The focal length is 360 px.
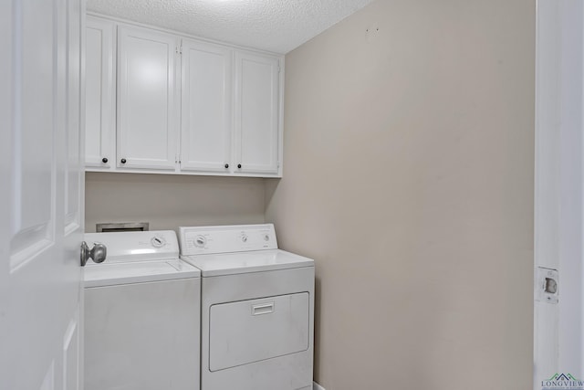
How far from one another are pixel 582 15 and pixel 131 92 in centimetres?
219

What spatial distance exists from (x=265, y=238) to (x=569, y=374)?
215 cm

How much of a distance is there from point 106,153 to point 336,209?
1.41 metres

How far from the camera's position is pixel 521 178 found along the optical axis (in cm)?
128

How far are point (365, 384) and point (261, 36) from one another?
2.19 meters

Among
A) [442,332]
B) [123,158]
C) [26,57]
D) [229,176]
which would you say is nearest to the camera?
[26,57]

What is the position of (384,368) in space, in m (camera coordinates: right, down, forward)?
(0.46, 0.87, 1.82)

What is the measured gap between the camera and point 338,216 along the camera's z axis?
7.12ft

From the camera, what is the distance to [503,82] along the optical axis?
134cm

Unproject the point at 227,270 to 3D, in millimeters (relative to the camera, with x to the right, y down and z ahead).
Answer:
(-356, 419, 2014)

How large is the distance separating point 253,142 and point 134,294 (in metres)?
1.30

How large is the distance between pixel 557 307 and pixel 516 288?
70cm

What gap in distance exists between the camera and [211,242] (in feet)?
8.15

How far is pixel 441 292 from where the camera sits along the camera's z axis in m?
1.56

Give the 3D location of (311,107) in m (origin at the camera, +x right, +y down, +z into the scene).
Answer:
(0.13, -0.58, 2.41)

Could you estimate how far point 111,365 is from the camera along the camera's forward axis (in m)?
1.72

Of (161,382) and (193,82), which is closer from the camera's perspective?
(161,382)

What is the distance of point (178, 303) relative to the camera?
1.90 metres

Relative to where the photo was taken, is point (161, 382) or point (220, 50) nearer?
point (161, 382)

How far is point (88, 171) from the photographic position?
86.2 inches

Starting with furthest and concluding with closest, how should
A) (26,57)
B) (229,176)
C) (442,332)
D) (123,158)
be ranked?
(229,176), (123,158), (442,332), (26,57)

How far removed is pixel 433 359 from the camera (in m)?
1.58

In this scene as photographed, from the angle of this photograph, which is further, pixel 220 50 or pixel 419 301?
pixel 220 50
